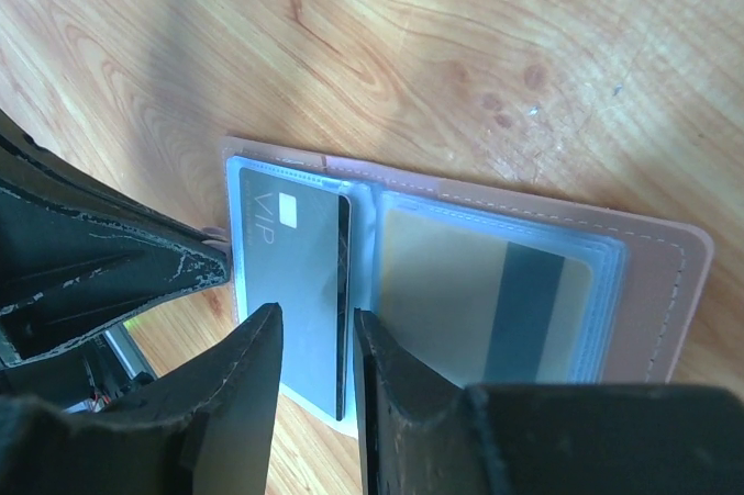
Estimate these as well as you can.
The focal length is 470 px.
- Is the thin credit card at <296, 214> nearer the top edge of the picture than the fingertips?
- yes
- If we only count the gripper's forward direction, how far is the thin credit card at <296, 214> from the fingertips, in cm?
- 2.9 centimeters
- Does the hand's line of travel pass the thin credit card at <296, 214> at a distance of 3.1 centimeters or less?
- yes
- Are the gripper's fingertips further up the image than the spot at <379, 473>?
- yes
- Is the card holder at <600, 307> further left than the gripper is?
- no
